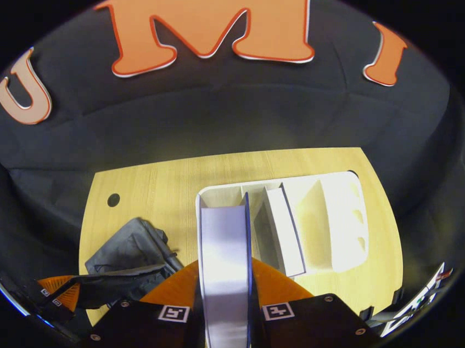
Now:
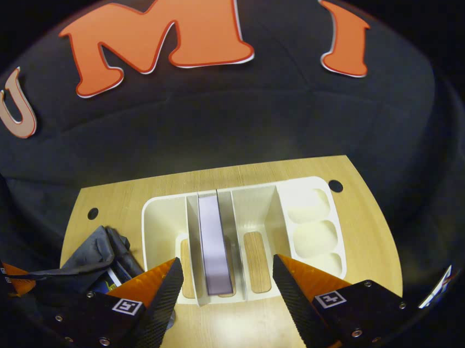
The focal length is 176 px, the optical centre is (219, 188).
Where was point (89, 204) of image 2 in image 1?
[107, 189]
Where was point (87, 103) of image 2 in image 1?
[122, 83]
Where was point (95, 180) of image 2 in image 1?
[112, 164]
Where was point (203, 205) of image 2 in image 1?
[269, 197]
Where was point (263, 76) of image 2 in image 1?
[312, 76]
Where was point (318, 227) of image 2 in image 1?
[351, 216]
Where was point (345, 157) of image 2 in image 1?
[359, 149]
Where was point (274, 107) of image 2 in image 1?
[313, 103]
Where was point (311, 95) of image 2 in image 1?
[345, 97]
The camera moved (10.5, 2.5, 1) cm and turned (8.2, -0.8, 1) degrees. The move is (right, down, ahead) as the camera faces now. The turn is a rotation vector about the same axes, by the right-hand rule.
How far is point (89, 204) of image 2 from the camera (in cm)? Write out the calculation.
In image 1: (107, 189)
Lens distortion: too large to triangulate
Estimated depth ≈ 55.3 cm
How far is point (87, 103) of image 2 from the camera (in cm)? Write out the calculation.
In image 1: (122, 83)
Lens distortion: too large to triangulate
Estimated depth ≈ 25.6 cm
